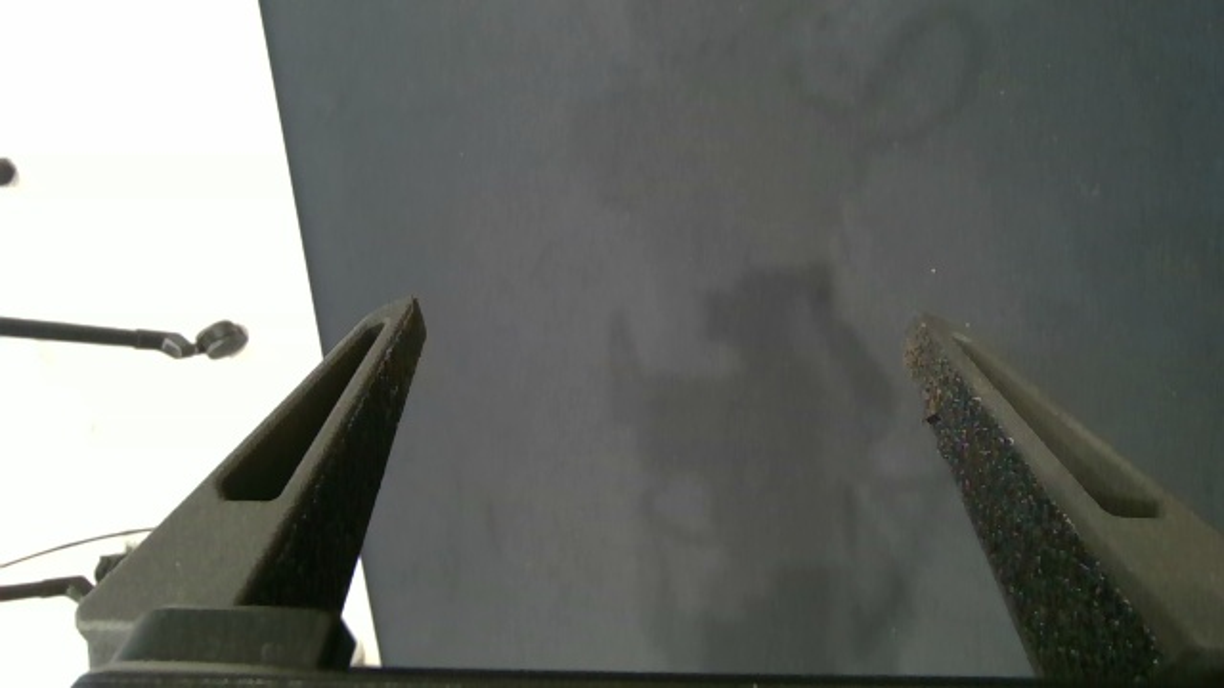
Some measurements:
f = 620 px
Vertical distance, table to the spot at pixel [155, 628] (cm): 26
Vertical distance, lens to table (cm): 30
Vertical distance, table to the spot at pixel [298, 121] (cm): 0
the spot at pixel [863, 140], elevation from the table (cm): 0
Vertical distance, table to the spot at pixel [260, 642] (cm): 25
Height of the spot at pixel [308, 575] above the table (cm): 24
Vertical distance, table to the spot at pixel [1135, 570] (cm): 23
